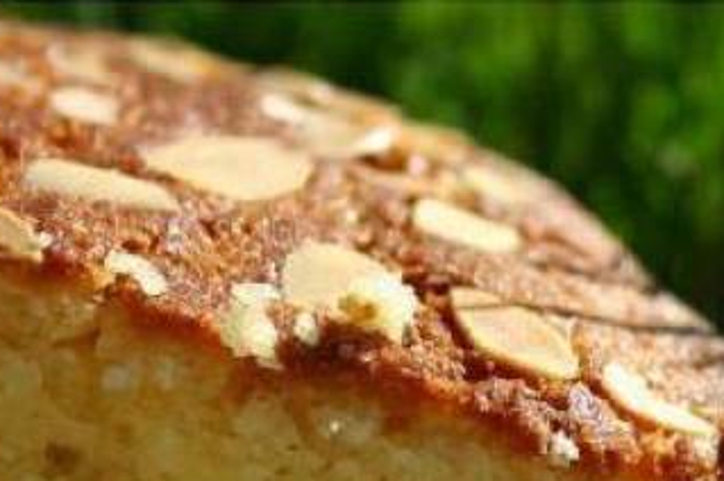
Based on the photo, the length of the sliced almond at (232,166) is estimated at 2 cm.
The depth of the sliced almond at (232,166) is 34 cm.
